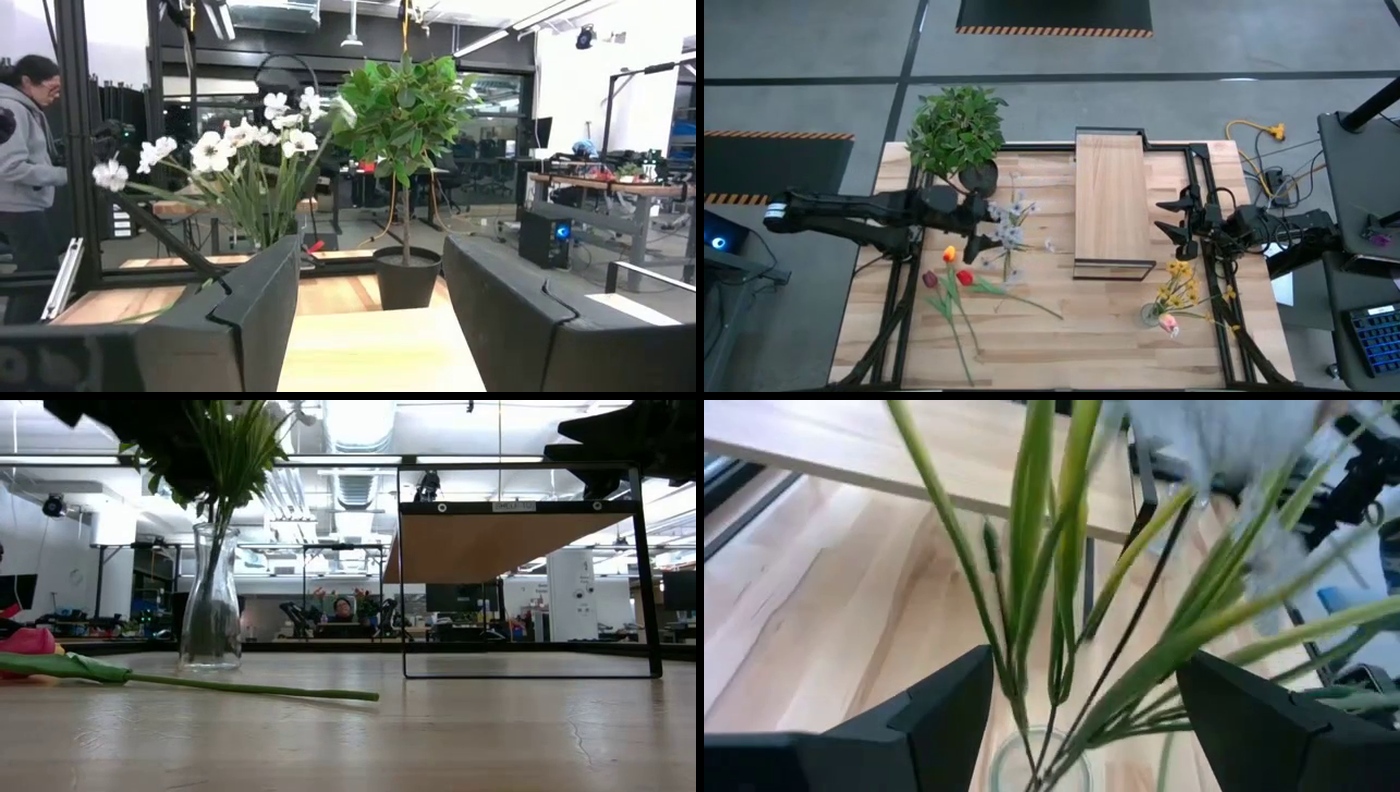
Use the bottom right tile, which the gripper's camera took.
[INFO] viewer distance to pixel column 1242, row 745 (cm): 7.6
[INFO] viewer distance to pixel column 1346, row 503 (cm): 69.7
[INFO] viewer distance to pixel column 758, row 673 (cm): 33.9
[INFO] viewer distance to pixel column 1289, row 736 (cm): 6.2
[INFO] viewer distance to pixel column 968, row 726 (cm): 8.2
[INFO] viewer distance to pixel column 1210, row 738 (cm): 8.7
